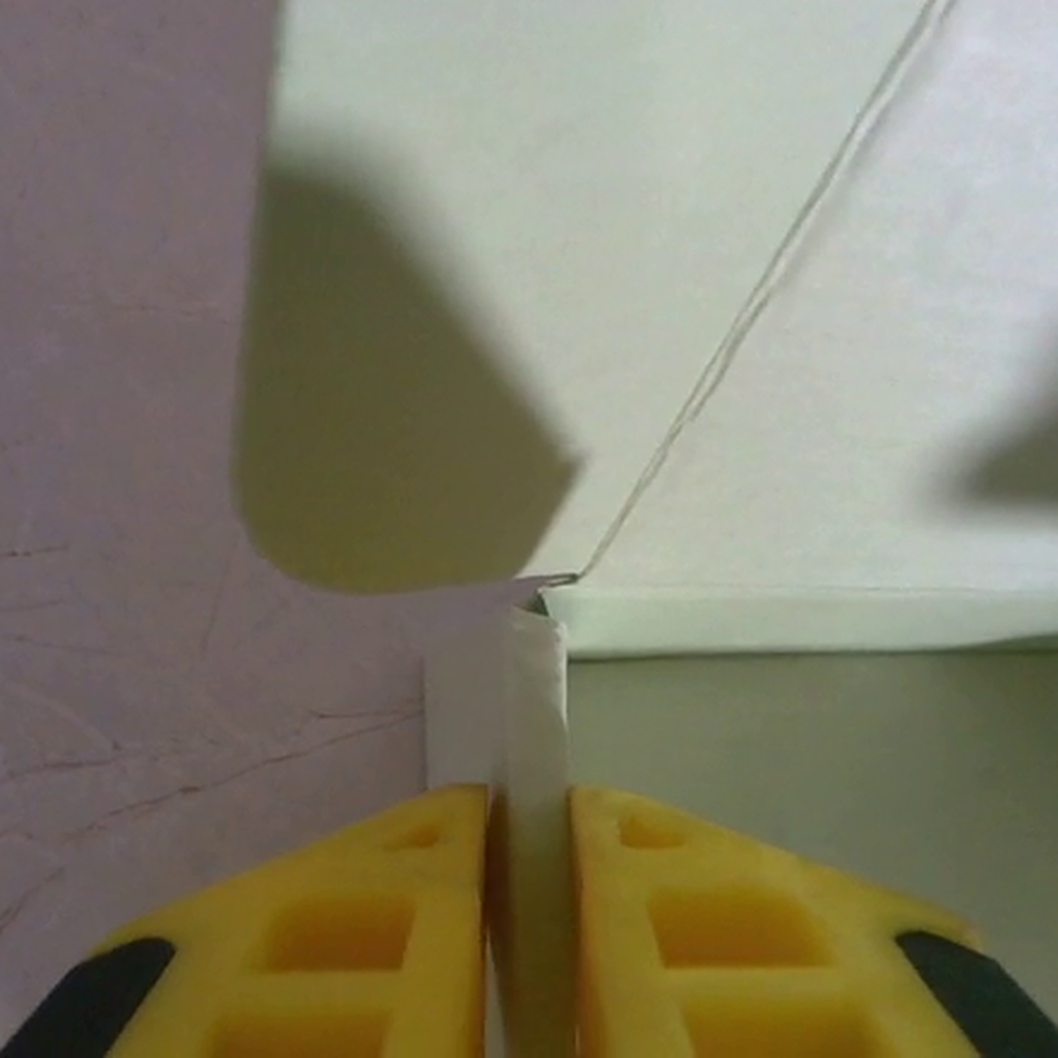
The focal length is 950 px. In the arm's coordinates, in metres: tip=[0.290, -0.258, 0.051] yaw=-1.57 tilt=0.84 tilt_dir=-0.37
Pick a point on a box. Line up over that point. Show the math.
Box: at (800, 284)
Spot straight below the gripper: (529, 841)
Offset right in the image ≈ 0.000 m
Offset up in the image ≈ 0.036 m
Image right, in the arm's axes = (cos(yaw), sin(yaw)) = (cos(-1.57), sin(-1.57)) = (0.001, -1.000)
Image up, in the arm's axes = (-sin(yaw), cos(yaw)) = (1.000, 0.001)
Move = offset right * image right + offset up * image up = 0.000 * (0.001, -1.000) + 0.036 * (1.000, 0.001) = (0.036, 0.000) m
Goal = tip + move = (0.290, -0.258) + (0.036, 0.000) = (0.326, -0.258) m
Distance to move = sqrt(0.036^2 + 0.000^2) = 0.036 m
Lined up already (within 0.02 m)? 0.036 >= 0.02, so no
